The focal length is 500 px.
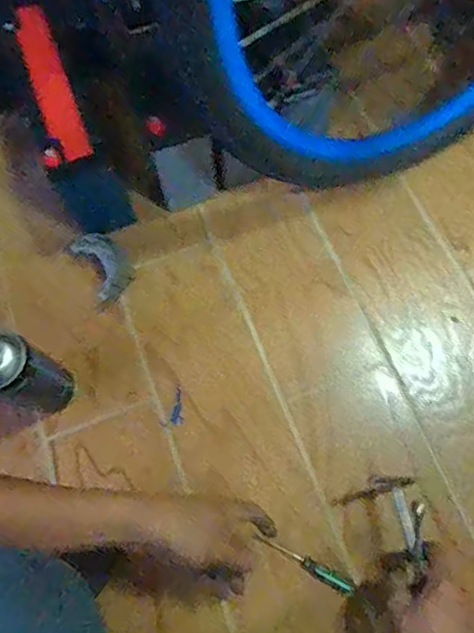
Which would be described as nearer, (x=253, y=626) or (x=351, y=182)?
(x=253, y=626)

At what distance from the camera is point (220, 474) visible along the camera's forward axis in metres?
0.639

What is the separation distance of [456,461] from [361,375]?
0.517 ft

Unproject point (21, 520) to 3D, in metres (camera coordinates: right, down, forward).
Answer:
(-0.164, 0.155, 0.393)

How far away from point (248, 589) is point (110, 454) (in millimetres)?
231

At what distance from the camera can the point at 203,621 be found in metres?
0.595

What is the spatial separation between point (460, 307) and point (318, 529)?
13.75 inches

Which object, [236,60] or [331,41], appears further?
[331,41]

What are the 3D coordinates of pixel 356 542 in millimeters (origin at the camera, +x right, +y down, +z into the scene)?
(142, 268, 606)

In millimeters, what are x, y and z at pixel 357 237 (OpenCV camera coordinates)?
(175, -115, 726)

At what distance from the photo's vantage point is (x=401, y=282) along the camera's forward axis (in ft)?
2.324

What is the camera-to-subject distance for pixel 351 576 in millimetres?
592

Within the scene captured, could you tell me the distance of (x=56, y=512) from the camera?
1.340ft

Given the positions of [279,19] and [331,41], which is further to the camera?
[331,41]

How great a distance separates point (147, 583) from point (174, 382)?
0.236m

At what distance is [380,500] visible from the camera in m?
0.621

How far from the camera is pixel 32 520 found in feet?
1.305

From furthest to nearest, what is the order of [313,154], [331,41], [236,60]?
[313,154]
[331,41]
[236,60]

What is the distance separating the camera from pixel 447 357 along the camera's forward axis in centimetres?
65.8

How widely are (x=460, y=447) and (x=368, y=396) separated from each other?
130mm

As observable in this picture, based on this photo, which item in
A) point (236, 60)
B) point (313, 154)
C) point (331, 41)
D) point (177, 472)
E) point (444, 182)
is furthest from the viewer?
point (444, 182)

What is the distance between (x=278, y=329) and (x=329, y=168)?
0.252 metres

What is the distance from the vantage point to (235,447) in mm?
650
